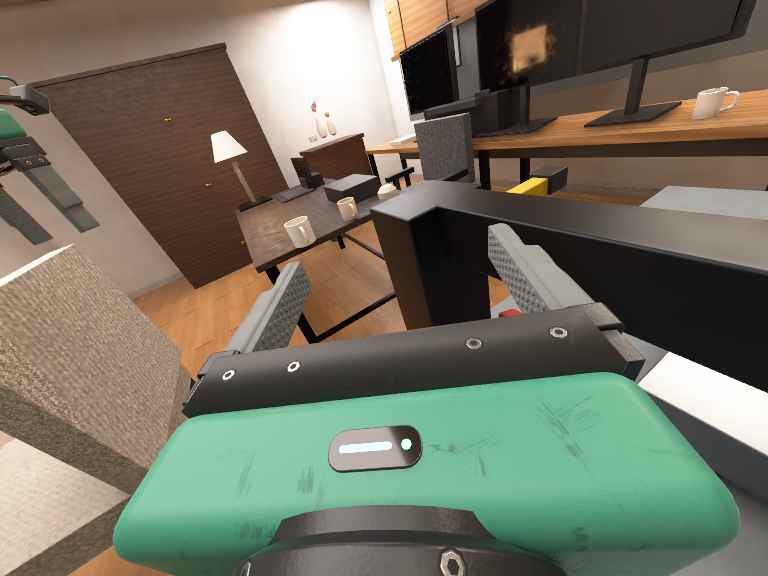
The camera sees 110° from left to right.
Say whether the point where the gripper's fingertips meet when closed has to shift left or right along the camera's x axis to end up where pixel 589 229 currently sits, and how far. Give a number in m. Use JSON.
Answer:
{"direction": "right", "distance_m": 0.097}

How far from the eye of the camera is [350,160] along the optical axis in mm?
3102

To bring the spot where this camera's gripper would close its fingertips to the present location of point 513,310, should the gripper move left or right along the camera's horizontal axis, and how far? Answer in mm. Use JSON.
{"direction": "right", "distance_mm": 126}

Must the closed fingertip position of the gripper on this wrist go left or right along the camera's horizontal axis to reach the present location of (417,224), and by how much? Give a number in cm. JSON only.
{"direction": "right", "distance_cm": 2.1}

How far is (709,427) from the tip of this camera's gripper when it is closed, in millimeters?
348

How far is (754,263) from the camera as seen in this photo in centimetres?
9.2

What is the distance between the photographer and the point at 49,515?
0.598 metres

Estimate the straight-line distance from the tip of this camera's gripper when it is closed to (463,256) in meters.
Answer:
0.084

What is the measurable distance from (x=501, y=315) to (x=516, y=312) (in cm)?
1.7

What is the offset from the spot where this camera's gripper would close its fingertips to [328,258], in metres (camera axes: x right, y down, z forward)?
(-0.586, -0.291, 2.663)

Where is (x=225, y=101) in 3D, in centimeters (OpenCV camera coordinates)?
(-155.9, -183.4, 265.7)

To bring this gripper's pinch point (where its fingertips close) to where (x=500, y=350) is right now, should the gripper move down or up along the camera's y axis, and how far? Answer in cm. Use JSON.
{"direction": "down", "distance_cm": 3.3}

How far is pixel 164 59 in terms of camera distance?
7.699ft

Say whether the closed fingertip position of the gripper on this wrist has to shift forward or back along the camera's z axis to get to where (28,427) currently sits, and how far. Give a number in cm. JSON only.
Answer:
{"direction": "forward", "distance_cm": 28.9}

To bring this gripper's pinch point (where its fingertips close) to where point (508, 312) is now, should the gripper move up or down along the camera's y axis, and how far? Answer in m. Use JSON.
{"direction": "down", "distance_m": 0.043}

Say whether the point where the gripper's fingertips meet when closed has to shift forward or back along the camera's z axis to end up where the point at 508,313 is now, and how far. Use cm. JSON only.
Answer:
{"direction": "forward", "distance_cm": 10.5}

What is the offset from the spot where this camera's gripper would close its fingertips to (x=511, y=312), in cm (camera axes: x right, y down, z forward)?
(12.2, 4.3, 10.7)

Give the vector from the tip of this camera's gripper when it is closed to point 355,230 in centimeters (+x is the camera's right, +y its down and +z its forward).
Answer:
(-35.2, -68.2, 312.5)
